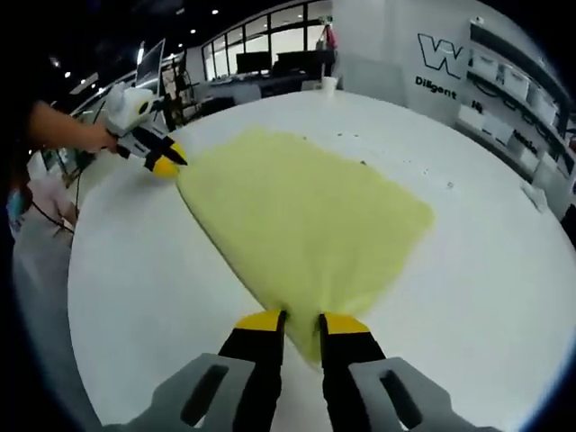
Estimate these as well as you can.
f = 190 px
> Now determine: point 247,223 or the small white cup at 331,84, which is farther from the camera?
The small white cup at 331,84 is farther.
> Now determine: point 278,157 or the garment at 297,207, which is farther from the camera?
Point 278,157 is farther.
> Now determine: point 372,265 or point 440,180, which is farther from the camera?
Point 440,180 is farther.
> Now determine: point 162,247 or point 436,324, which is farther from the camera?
Point 162,247 is farther.
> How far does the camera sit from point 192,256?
The depth is 0.162 m.
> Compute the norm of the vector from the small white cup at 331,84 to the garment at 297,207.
They're about 0.787 m apart.
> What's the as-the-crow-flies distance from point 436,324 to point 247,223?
I get 0.197 m.
